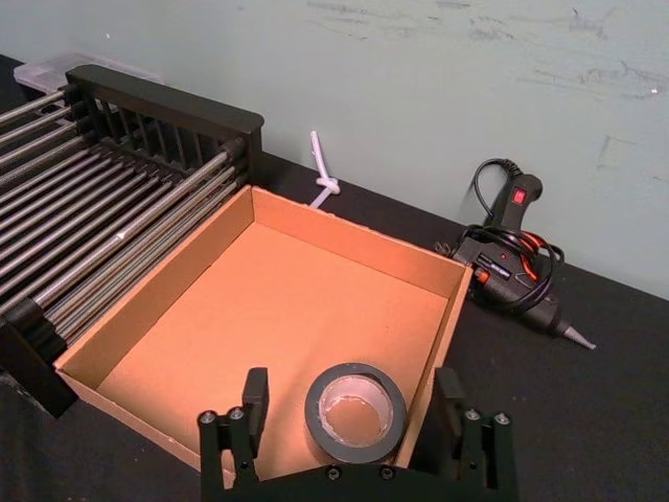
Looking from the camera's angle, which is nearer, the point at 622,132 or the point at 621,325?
the point at 622,132

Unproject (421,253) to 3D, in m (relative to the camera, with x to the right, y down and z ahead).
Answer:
(0.066, -0.003, 0.320)

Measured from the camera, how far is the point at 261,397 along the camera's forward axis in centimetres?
16.2

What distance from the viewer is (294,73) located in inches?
15.63

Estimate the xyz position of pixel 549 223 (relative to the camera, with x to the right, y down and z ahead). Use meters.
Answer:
(0.193, -0.031, 0.372)

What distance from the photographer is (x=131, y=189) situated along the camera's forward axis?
39.6 cm

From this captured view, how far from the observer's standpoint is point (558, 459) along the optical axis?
250mm

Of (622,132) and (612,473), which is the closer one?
(612,473)

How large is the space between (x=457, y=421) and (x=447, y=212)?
0.946 ft

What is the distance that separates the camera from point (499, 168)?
364 millimetres

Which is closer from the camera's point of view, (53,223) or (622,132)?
(622,132)

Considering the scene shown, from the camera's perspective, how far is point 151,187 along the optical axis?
1.299 ft

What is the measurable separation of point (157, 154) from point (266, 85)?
131mm

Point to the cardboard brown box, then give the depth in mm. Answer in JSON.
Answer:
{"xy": [262, 303], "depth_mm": 319}

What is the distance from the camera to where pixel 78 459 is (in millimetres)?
235

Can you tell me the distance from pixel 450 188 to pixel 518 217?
0.277 feet

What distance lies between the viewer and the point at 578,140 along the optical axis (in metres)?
0.32

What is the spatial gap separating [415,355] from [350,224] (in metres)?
0.11
